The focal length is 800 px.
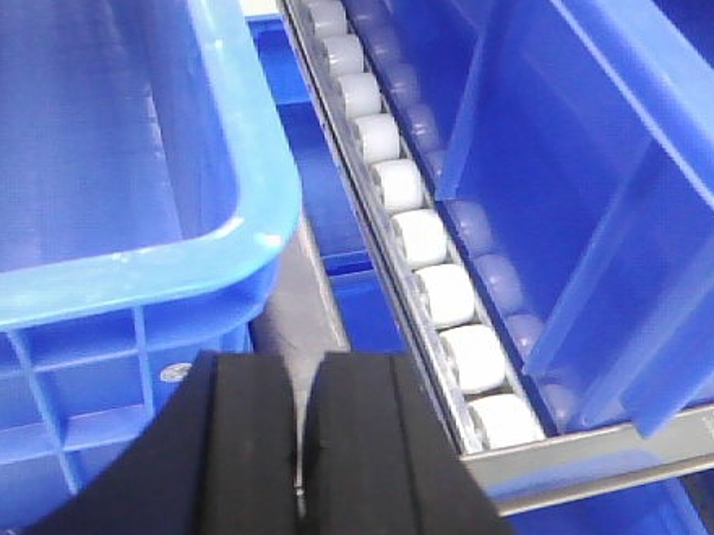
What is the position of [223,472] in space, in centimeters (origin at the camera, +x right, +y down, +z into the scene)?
(-1.5, 2.3, 8.9)

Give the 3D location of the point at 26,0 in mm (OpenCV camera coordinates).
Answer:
(-202, -164, 469)

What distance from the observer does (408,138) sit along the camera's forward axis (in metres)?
0.47

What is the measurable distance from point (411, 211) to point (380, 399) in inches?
13.26

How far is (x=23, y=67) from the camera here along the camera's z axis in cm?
43.4

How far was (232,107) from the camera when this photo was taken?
205 mm

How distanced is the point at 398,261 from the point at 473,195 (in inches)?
2.32

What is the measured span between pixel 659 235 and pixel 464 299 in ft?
0.56

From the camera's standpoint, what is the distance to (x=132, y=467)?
0.278 ft

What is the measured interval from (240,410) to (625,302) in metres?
0.20

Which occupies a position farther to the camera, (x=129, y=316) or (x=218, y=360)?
(x=129, y=316)

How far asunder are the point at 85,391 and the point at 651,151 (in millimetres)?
165

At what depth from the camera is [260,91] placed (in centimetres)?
21.1

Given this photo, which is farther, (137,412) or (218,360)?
(137,412)

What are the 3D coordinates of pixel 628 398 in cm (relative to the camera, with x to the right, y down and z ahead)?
(10.2, 4.9, 31.8)

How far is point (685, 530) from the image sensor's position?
0.75m

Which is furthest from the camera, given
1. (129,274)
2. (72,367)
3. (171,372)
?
(171,372)

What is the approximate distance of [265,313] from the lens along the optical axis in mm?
320

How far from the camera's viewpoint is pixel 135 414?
0.746 feet

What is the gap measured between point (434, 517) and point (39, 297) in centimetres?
11.0

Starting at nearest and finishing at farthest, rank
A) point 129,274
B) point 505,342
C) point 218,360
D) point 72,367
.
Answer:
point 218,360 < point 129,274 < point 72,367 < point 505,342

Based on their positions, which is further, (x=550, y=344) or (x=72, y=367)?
(x=550, y=344)

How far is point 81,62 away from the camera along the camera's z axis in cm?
44.2
